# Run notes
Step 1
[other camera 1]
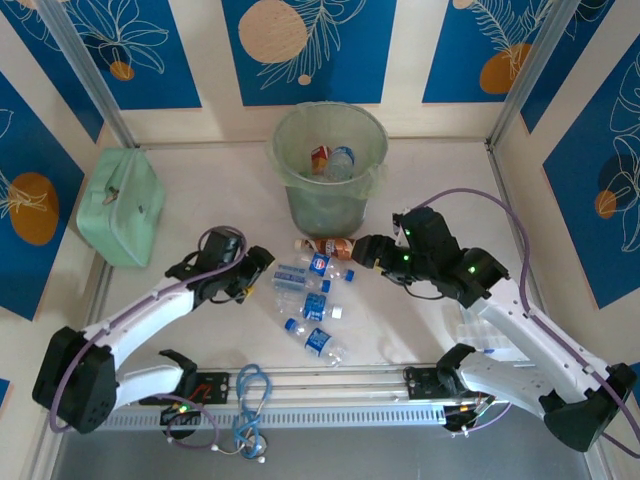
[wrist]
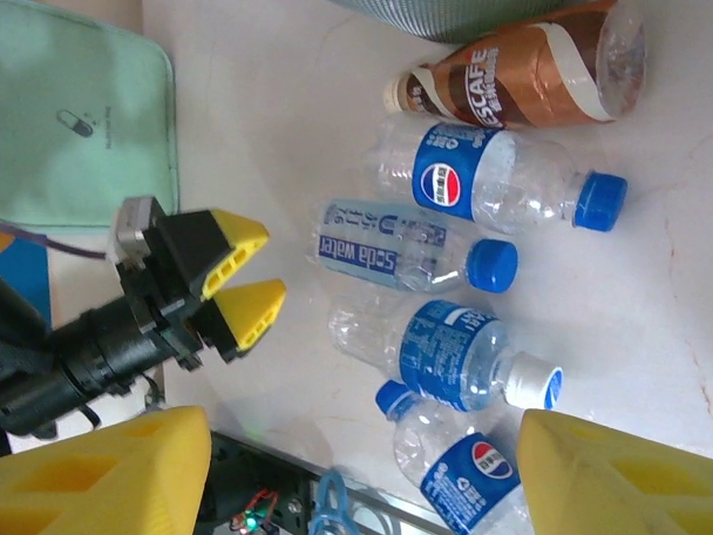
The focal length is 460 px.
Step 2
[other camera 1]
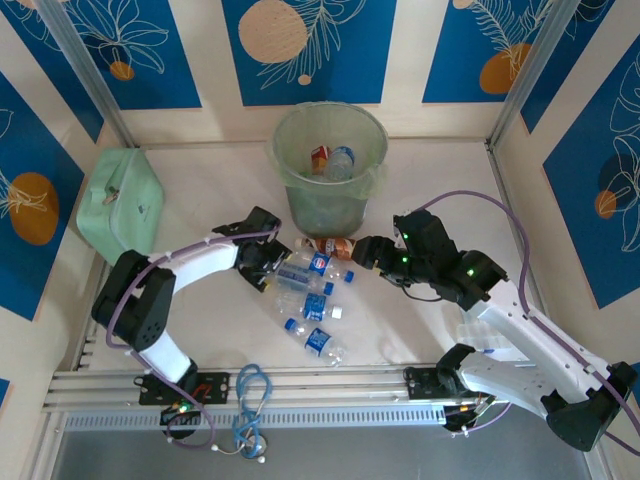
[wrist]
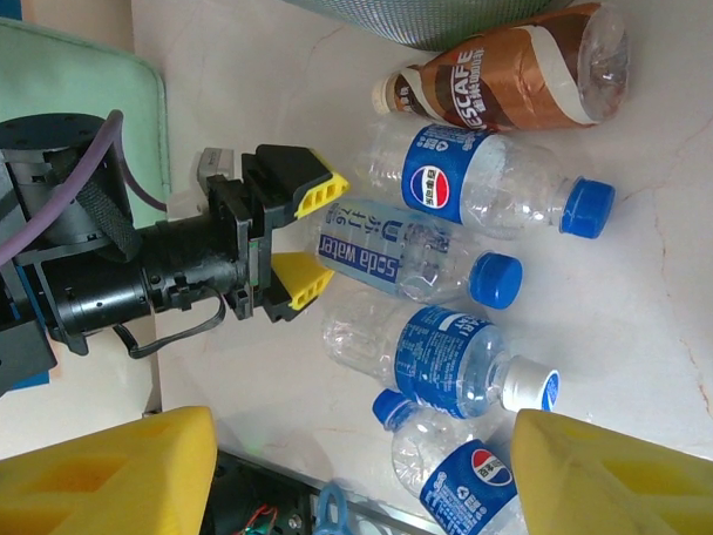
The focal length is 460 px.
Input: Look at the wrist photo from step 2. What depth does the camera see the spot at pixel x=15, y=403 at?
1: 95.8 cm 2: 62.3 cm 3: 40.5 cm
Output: 2: 62.3 cm
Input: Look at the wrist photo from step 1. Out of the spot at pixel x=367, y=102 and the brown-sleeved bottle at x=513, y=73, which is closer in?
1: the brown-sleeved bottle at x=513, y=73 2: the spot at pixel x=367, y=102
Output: 1: the brown-sleeved bottle at x=513, y=73
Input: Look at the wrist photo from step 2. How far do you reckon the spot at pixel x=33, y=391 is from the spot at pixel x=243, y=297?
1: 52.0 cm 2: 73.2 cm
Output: 1: 52.0 cm
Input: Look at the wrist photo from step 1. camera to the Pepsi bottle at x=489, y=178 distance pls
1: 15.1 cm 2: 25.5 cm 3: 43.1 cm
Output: 2: 25.5 cm
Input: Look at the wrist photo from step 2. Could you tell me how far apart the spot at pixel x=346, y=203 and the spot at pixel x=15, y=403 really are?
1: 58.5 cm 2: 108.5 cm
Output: 1: 58.5 cm
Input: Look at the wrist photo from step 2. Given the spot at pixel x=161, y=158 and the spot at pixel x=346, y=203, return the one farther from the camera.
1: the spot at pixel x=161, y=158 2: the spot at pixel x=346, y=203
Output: 1: the spot at pixel x=161, y=158
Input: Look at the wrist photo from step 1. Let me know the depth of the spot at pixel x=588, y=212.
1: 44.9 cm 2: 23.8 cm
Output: 2: 23.8 cm
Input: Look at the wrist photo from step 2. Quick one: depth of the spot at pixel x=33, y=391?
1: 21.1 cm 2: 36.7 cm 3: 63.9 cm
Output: 3: 63.9 cm
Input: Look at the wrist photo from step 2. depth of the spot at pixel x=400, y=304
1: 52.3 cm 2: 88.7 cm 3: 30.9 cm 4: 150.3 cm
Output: 3: 30.9 cm
